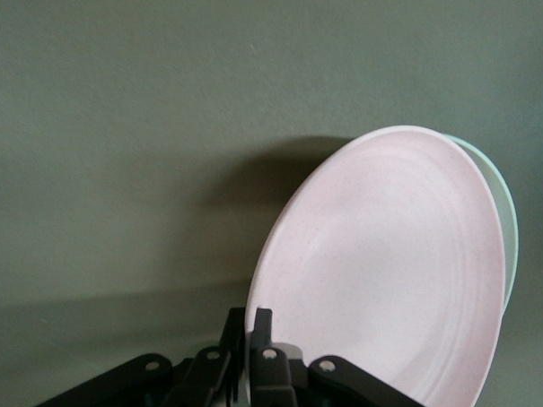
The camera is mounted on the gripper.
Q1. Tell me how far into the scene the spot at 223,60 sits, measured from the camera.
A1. Approximately 0.183 m.

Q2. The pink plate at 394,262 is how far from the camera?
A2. About 0.215 m.

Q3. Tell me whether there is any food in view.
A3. No, there isn't any.

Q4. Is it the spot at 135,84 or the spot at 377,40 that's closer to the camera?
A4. Looks like the spot at 135,84.

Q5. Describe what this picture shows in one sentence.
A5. A black gripper is at the edge of a pale pink plate, with a mint-green dish partly visible behind it, against a plain grey-green surface.

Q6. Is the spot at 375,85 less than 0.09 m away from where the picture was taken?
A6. nope

